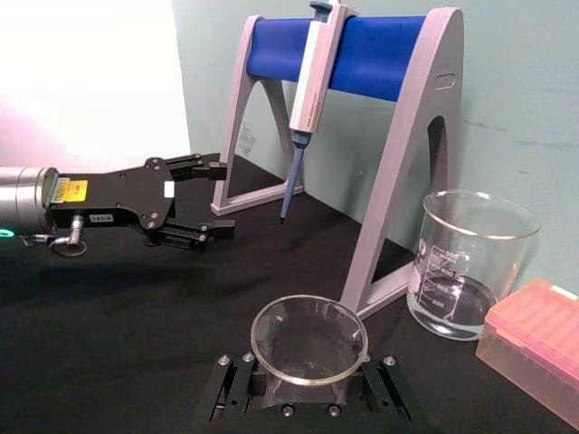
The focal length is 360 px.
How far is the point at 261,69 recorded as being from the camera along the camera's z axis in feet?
1.480

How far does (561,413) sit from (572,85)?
256 mm

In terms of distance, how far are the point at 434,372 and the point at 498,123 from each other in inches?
9.39

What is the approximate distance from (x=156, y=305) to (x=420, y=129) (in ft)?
0.989

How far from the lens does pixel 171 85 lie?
3.188 feet

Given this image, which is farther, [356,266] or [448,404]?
[356,266]

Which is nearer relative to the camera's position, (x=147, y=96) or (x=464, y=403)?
(x=464, y=403)

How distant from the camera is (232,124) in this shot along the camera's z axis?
500mm

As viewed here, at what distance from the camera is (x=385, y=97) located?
0.309 m

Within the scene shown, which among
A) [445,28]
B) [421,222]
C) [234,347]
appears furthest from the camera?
[421,222]

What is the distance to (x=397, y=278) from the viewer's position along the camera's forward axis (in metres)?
0.391

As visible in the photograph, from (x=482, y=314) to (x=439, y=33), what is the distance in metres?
0.236

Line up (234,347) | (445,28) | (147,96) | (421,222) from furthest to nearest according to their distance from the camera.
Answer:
(147,96) > (421,222) > (234,347) > (445,28)

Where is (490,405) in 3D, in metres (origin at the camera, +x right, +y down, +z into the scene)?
(0.158, 0.146, 0.273)

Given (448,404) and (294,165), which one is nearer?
(448,404)

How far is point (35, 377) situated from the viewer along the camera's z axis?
28.7 centimetres

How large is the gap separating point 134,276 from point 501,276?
1.221ft

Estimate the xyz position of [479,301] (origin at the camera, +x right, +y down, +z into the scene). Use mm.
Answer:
(168, 73, 307)

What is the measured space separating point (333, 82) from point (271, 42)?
0.420ft

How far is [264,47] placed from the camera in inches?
17.47

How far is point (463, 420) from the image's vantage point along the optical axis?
26.2 centimetres

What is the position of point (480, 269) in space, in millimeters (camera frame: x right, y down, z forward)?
(160, 44, 292)

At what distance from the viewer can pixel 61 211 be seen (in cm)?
28.4
